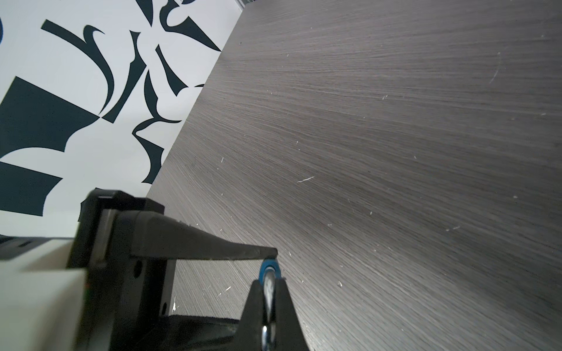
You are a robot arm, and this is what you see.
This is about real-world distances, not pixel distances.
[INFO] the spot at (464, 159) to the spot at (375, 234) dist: 4 inches
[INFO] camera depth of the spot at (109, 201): 4 inches
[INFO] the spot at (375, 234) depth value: 7 inches
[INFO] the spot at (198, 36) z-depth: 22 inches
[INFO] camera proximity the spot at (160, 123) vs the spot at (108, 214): the spot at (108, 214)
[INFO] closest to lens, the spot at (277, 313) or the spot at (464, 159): the spot at (277, 313)
